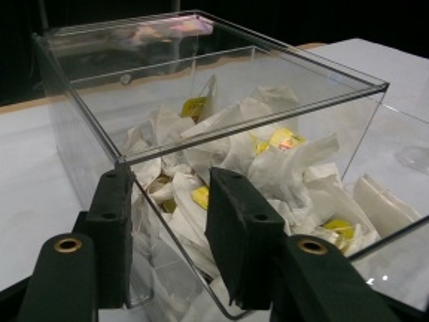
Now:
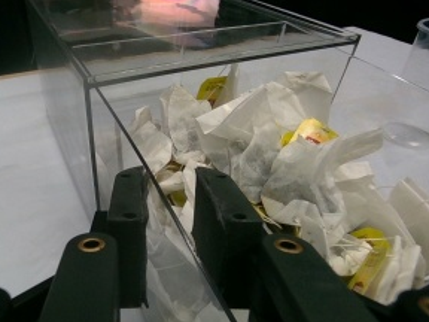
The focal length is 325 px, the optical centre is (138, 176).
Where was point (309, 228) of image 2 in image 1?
hidden
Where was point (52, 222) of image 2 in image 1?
hidden
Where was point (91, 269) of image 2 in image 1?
on the gripper
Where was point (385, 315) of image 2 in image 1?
on the gripper
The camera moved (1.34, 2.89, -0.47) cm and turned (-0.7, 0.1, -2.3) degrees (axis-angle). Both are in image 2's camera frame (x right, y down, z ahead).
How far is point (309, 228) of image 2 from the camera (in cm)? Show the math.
In image 1: hidden, so can't triangulate
Depth by eye ≈ 13.6 cm
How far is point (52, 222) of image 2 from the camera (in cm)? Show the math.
In image 1: hidden, so can't triangulate
Depth by eye ≈ 22.0 cm
